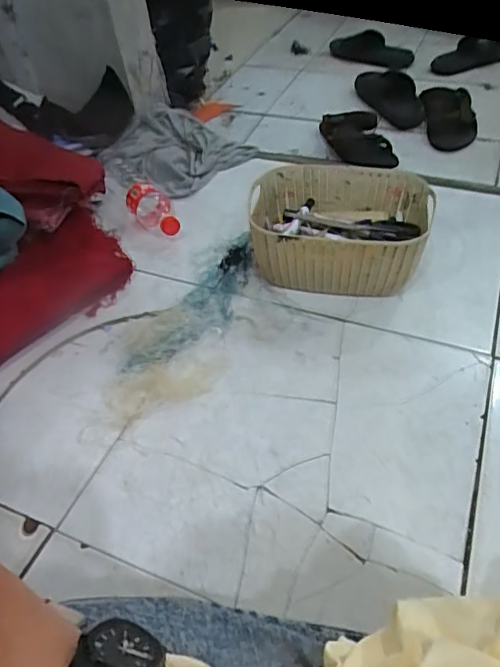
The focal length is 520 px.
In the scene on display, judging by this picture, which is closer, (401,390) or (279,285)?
(401,390)

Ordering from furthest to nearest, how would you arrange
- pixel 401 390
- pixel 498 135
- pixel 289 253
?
pixel 498 135 → pixel 289 253 → pixel 401 390

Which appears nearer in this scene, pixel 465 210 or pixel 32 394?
pixel 32 394

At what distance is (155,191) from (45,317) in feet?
1.04

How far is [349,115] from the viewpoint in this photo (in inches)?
46.13

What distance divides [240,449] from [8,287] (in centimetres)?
39.7

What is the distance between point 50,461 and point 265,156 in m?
0.76

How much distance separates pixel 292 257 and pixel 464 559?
0.41 m

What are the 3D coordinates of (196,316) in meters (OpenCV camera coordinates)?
(-0.075, -0.023, 0.719)

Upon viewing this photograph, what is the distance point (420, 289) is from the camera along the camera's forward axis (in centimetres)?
74.3

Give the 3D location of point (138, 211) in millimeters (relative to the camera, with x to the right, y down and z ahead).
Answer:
(-204, -222, 947)

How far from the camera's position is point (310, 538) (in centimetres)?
53.3

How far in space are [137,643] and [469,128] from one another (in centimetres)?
121.7

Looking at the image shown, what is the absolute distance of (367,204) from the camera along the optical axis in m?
0.81

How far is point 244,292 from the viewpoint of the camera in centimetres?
77.0

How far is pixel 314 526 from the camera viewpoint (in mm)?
544

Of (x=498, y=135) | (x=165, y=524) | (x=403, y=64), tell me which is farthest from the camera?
(x=403, y=64)

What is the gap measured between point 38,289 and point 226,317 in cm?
27.3

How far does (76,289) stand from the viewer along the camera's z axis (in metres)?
0.78

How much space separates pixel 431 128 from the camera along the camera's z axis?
113.2cm

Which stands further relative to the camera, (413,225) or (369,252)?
(413,225)

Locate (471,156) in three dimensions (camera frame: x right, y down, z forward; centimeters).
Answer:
(48.8, -39.1, 114.1)

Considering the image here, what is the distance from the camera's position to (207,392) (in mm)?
656
